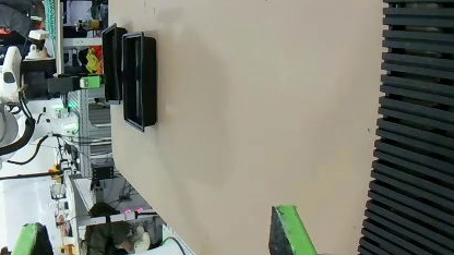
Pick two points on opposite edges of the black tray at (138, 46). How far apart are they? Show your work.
Actual size ≈ 19.0 cm
Edges: (139, 33), (139, 129)
Size in the image = 129 − 33 = 96 px
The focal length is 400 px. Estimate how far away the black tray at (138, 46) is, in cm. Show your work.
Depth = focal length × actual size / size in the image = 400 × 19.0 / 96 = 79.2 cm
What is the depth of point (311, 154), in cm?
36.4
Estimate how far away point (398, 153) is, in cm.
24.6
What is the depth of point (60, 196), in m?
2.63
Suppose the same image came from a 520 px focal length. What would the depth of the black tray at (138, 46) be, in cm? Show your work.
Depth = focal length × actual size / size in the image = 520 × 19.0 / 96 = 102.9 cm
